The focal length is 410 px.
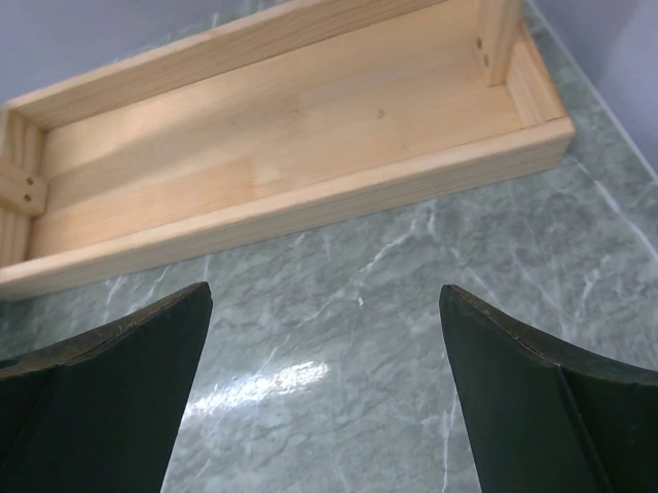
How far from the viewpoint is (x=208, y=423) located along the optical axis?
345 mm

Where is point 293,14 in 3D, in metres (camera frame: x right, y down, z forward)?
(-0.045, -0.241, 0.420)

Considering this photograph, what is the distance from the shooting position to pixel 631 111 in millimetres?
358

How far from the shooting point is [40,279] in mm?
396

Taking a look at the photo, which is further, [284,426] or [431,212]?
[431,212]

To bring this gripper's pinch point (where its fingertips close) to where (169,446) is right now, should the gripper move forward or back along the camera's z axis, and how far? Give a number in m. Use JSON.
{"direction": "back", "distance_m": 0.033}

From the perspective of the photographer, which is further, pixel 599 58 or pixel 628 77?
pixel 599 58

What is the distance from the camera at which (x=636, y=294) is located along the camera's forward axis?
0.30 m

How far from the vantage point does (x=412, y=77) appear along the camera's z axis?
0.41 m

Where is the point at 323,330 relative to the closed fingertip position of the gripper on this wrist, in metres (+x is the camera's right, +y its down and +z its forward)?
(-0.006, 0.055, 0.199)

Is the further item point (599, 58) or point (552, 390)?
point (599, 58)

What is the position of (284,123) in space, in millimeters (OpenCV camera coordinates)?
(-55, -128, 426)

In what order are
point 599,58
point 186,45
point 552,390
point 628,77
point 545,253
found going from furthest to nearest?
point 186,45 > point 599,58 > point 628,77 > point 545,253 > point 552,390

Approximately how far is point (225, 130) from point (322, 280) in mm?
207

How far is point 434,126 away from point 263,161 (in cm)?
17.3

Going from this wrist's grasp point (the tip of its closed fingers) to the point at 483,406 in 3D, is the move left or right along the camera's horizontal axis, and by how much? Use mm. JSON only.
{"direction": "right", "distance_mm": 44}

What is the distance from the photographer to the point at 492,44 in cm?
34.4

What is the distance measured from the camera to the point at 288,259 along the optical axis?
0.38 m

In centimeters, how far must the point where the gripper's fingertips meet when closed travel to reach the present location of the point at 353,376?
20.2

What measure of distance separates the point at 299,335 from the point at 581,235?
0.25 metres

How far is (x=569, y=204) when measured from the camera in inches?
13.17

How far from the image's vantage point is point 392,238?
0.36 m

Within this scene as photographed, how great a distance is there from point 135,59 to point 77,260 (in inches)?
9.30

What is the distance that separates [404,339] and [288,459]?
0.13 metres

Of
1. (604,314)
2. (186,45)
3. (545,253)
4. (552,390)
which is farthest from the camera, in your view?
(186,45)

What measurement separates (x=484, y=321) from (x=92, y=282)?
1.423ft

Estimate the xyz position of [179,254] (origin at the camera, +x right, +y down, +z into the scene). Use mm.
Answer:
(-153, 9, 390)
